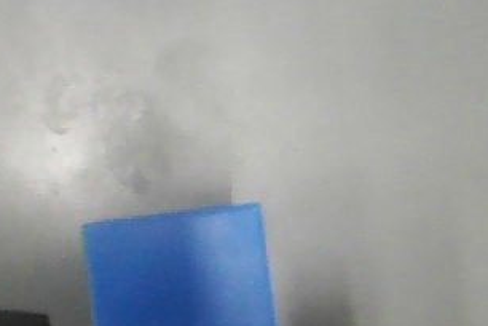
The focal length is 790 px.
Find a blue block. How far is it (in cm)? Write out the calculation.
Location: (182, 290)
Endpoints: (94, 316), (271, 292)
Apparent size = sqrt((271 - 94)**2 + (316 - 292)**2) = 179 px
Real size ~ 3.4 cm
Distance = focal length * real size / apparent size = 790 * 3.4 / 179 = 15.0 cm
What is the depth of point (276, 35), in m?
0.194
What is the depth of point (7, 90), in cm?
18.2
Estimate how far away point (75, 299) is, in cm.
18.3
